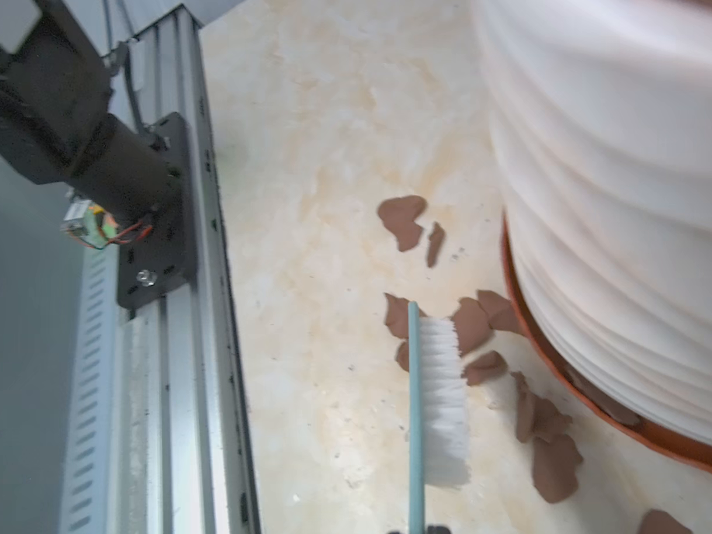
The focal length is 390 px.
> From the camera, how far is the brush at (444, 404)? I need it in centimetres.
10.4 cm
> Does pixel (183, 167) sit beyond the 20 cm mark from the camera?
yes
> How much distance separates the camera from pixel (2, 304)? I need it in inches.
16.7 in
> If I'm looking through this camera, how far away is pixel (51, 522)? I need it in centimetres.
27.9 cm
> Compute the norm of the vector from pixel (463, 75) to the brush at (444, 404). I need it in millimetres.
274 mm
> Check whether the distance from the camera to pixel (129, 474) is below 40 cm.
yes
